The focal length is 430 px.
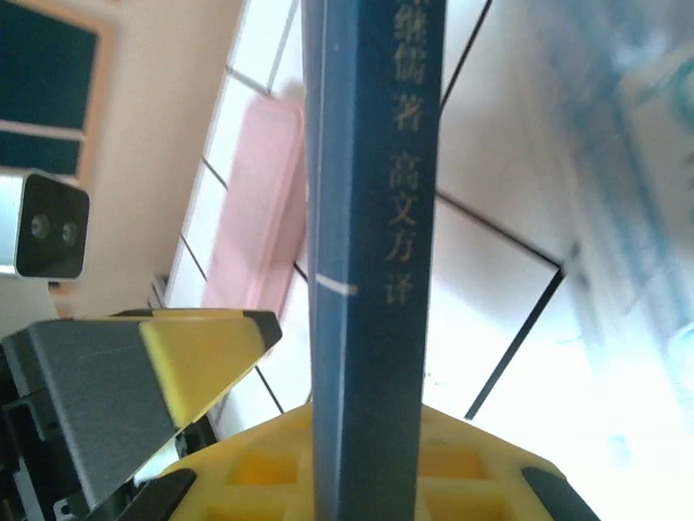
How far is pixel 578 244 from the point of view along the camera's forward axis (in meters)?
0.170

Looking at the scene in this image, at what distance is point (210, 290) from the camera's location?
1.208 ft

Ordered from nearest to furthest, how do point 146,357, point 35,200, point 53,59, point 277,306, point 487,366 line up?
point 146,357, point 35,200, point 487,366, point 277,306, point 53,59

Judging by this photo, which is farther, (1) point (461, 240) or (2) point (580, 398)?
(1) point (461, 240)

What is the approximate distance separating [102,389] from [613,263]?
179 millimetres

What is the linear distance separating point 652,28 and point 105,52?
45.4cm

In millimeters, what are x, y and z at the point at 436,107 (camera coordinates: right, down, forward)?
(9, -15, 42)

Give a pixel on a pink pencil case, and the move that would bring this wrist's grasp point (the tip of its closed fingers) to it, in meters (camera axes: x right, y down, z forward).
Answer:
[255, 206], offset (-0.070, -0.078, 0.225)

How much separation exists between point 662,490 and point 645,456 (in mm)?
11

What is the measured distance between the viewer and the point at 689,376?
14.1 centimetres

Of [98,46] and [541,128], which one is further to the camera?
[98,46]

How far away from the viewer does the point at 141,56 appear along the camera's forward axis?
17.06 inches

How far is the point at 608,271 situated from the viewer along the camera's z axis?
161 millimetres

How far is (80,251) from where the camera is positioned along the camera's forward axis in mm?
190

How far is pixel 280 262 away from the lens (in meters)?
0.317

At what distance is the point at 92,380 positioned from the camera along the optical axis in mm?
124

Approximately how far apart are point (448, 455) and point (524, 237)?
14.1 cm

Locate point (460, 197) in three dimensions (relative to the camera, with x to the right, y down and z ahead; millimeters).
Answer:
(57, -34, 215)
